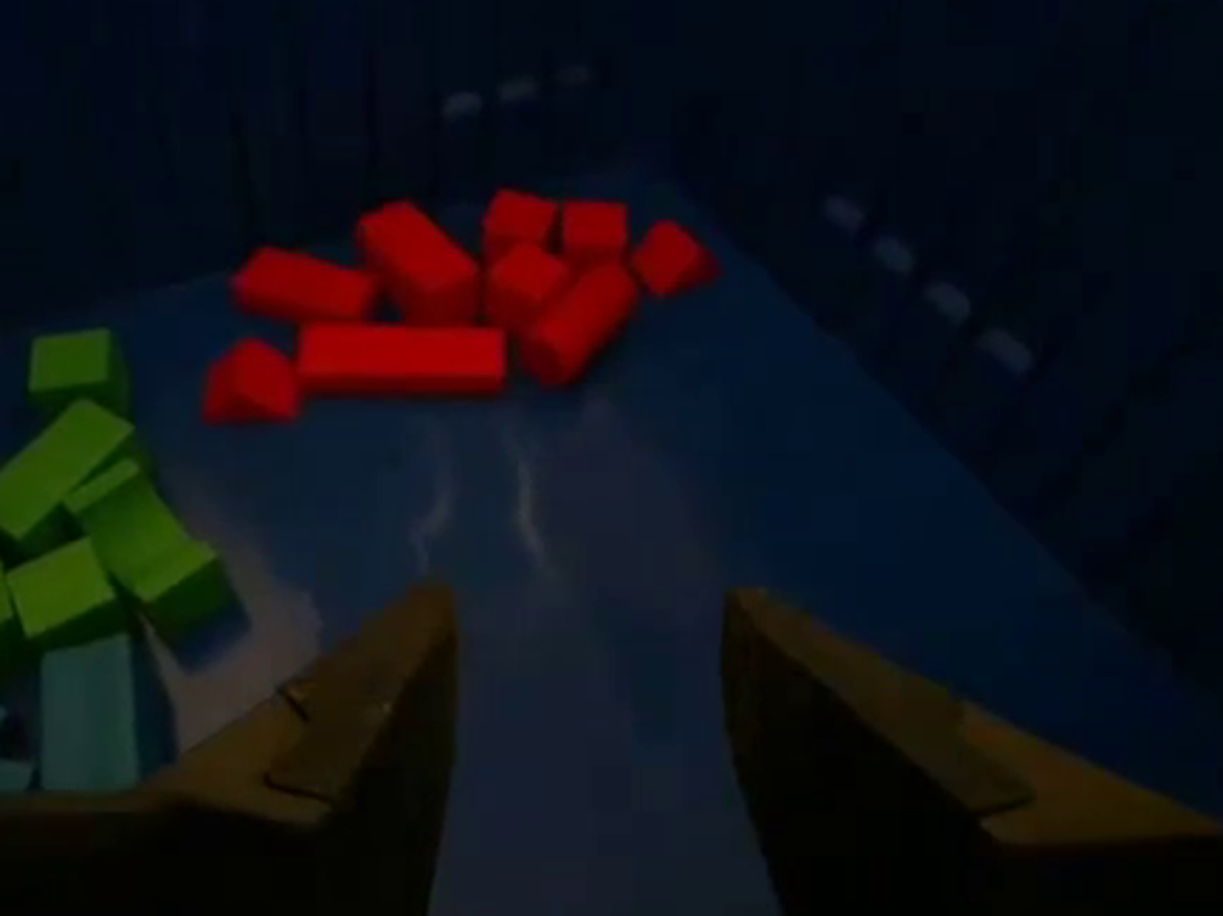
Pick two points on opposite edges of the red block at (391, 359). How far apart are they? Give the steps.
Actual span ≈ 9.2 cm
Edge pixels: (297, 359), (505, 359)
Apparent span = 505 − 297 = 208 px
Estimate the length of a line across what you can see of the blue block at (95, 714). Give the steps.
Actual span ≈ 2.9 cm
Edge pixels: (43, 714), (133, 714)
Apparent span = 133 − 43 = 90 px
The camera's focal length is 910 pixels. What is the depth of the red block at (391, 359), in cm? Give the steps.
Depth = focal length × actual span / apparent span = 910 × 9.2 / 208 = 40.2 cm
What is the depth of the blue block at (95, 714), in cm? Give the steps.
Depth = focal length × actual span / apparent span = 910 × 2.9 / 90 = 29.3 cm
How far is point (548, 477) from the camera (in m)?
0.385
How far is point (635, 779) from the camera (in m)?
0.305
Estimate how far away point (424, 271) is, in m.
0.416
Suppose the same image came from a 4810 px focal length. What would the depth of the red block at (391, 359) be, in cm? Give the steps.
Depth = focal length × actual span / apparent span = 4810 × 9.2 / 208 = 212.8 cm
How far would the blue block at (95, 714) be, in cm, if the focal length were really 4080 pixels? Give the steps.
Depth = focal length × actual span / apparent span = 4080 × 2.9 / 90 = 131.5 cm
